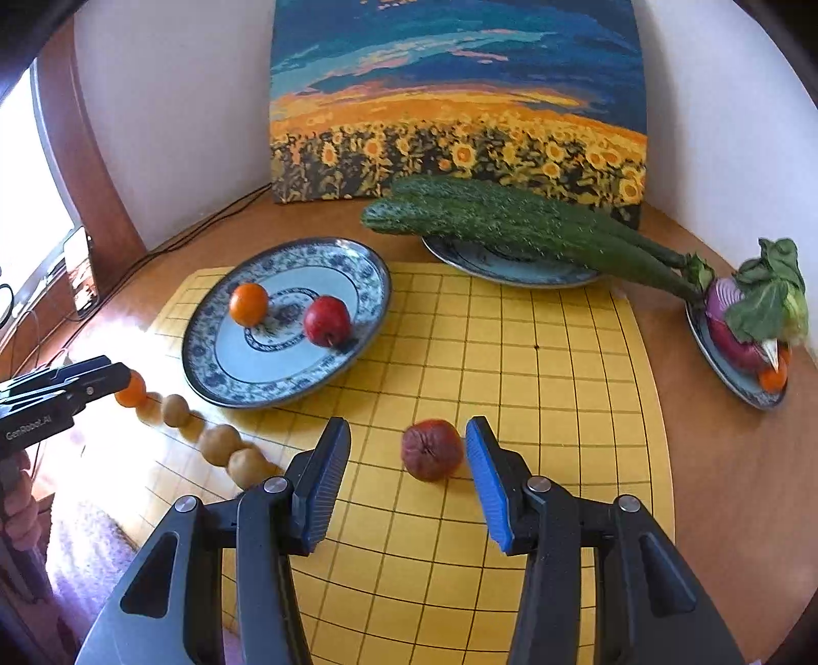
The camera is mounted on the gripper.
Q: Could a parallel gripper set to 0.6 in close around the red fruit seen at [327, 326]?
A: No.
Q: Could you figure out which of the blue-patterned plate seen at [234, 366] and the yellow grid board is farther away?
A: The blue-patterned plate.
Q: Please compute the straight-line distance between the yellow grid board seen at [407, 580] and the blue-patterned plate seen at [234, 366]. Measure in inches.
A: 7.0 in.
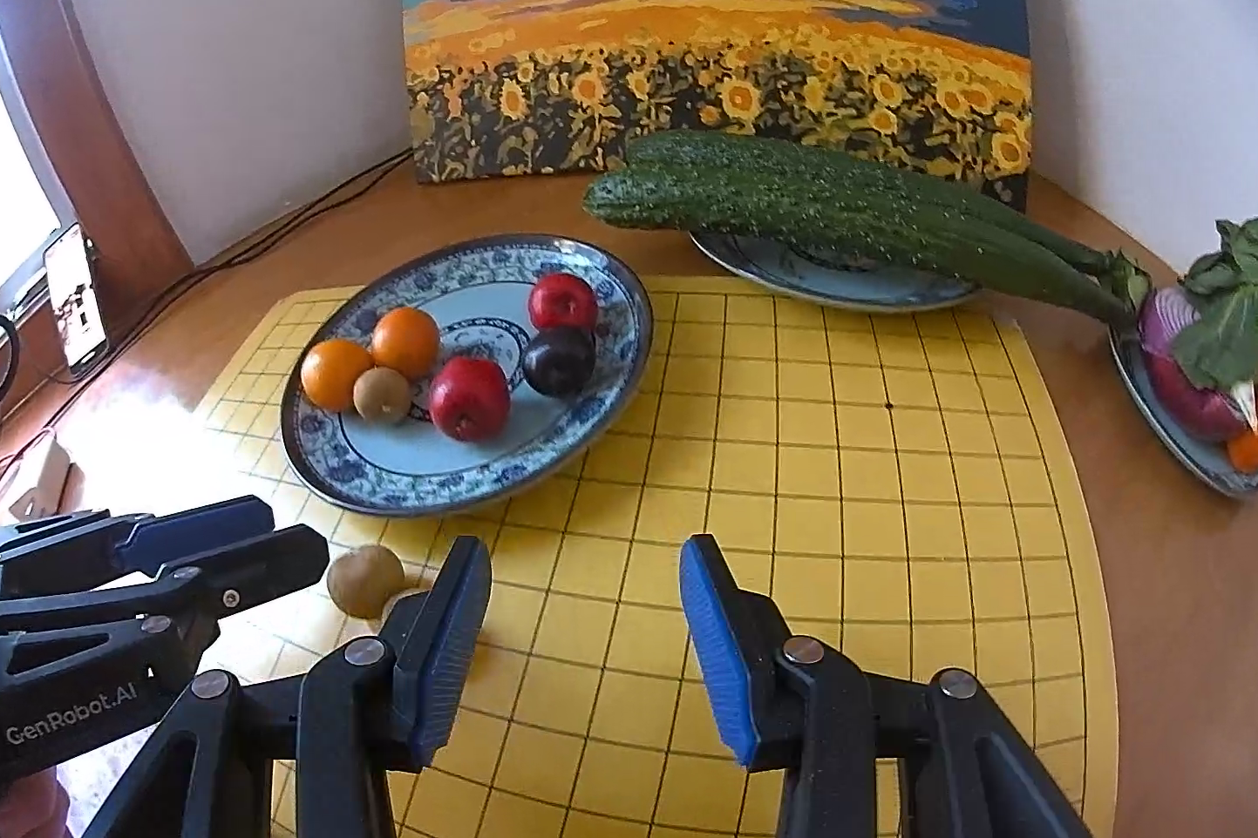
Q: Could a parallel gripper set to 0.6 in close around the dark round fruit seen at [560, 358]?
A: No.
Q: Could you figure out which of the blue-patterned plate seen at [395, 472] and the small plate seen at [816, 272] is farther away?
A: The small plate.
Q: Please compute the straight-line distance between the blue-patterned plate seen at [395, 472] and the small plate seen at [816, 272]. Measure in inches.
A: 8.4 in.
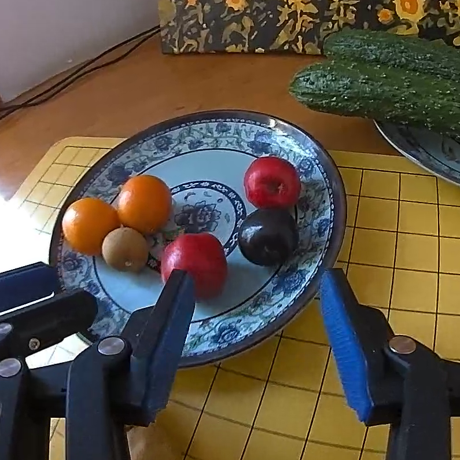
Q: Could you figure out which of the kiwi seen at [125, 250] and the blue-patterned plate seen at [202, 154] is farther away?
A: The blue-patterned plate.
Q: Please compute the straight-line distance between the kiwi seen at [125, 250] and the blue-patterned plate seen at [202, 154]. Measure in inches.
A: 3.6 in.
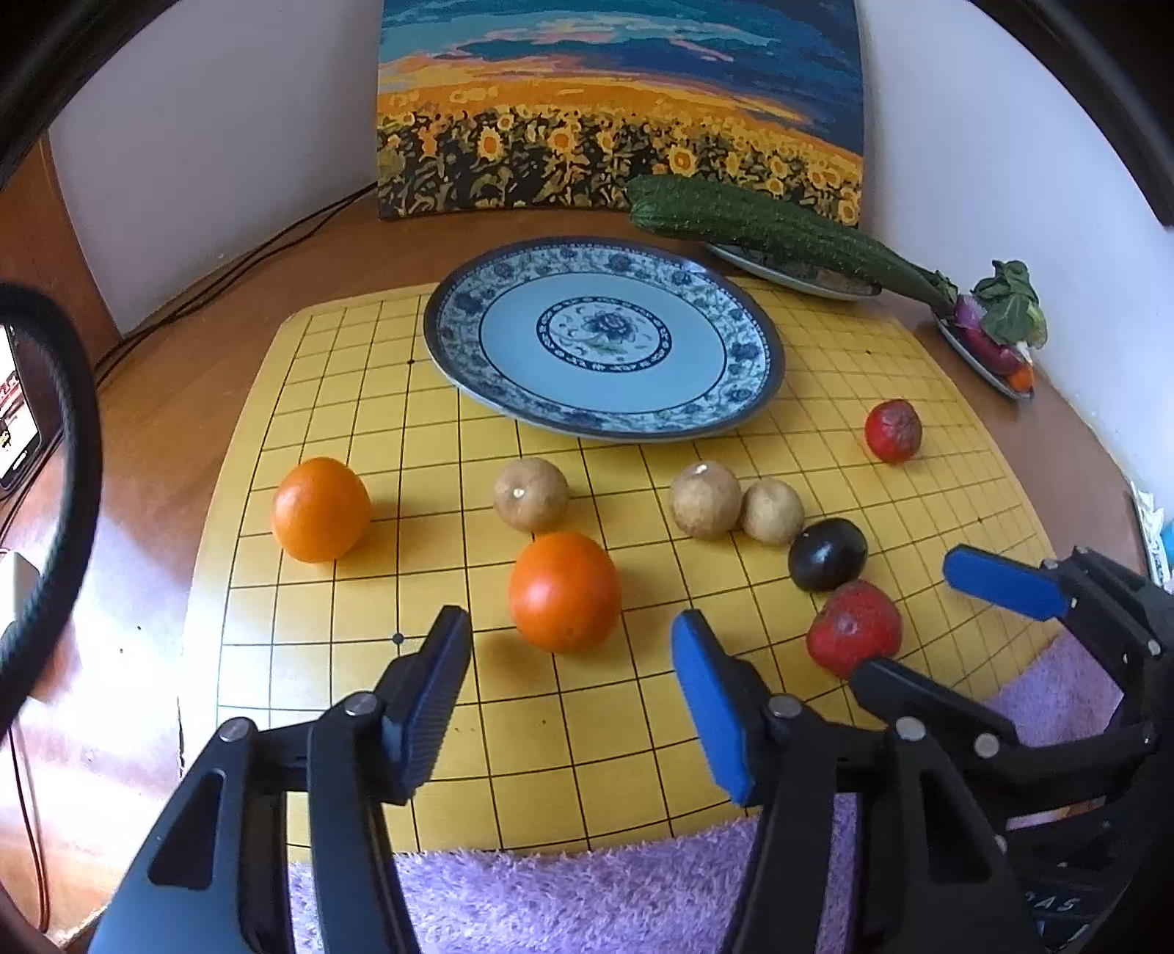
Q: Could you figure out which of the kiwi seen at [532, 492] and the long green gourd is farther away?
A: The long green gourd.
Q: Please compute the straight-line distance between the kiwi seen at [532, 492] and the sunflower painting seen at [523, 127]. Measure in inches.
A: 13.9 in.
